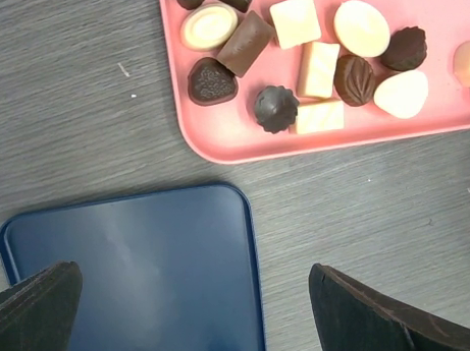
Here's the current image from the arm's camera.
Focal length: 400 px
[request] which is further from the gripper's fingertips, the tray at <459, 9> or the mid-brown chocolate block at <253, 36>? give the object's name.
[reply] tray
[request] i'm wondering: would 0.04 meters forward leave the fingertips short of the blue lid at <168, 326>? Reply YES or NO.
[reply] YES
[request] in the image, relative to the mid-brown chocolate block at <253, 36>, is the blue lid at <168, 326> left or right?
[reply] left
[request] For moving the mid-brown chocolate block at <253, 36> to the blue lid at <168, 326>, state the direction in the image: up or down.
[reply] down
